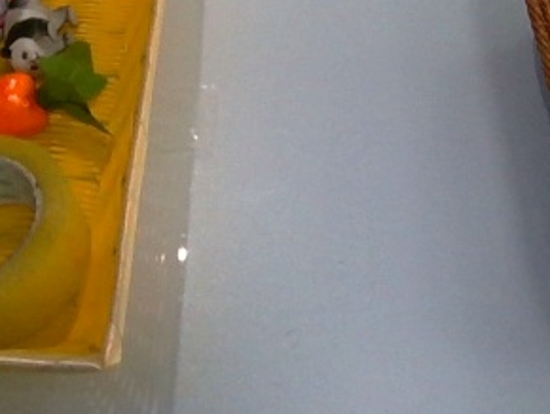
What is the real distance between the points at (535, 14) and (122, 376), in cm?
34.3
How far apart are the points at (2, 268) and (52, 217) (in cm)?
3.6
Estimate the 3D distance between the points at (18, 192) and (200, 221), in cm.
11.3
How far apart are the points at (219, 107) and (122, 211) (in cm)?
14.9
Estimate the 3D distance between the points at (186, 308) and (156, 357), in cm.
3.4
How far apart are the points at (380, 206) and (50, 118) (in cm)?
22.9
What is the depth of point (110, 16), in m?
0.572
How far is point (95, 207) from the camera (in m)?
0.443
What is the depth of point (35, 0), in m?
0.551
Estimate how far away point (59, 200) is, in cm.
41.1
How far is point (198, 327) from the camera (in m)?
0.428
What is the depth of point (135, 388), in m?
0.406
